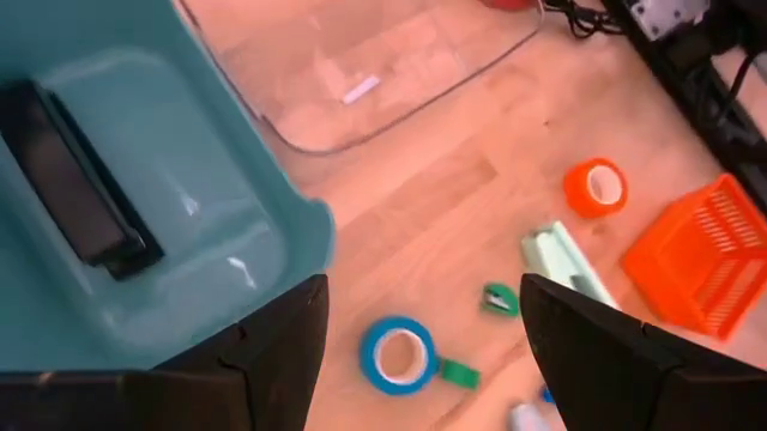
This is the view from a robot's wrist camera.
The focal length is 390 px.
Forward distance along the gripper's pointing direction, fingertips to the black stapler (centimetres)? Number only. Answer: 14.2
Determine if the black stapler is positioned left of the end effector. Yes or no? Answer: yes
